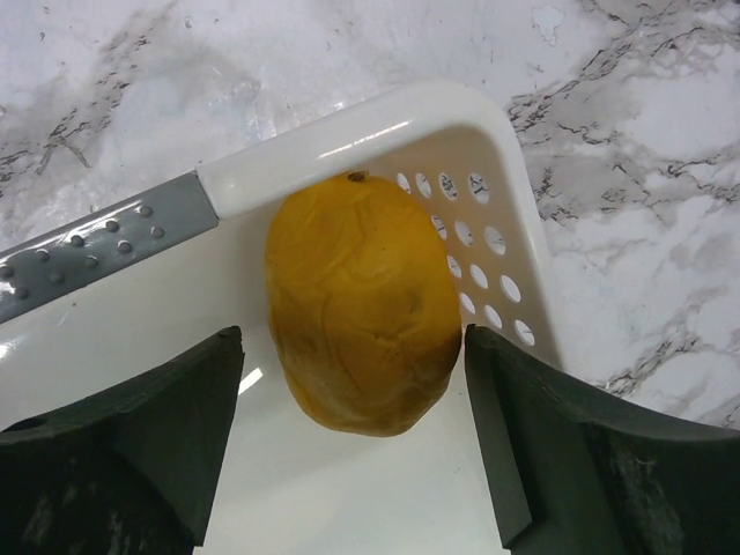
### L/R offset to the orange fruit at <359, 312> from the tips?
Looks like 0.002 m to the right.

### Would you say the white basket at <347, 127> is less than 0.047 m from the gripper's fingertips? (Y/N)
N.

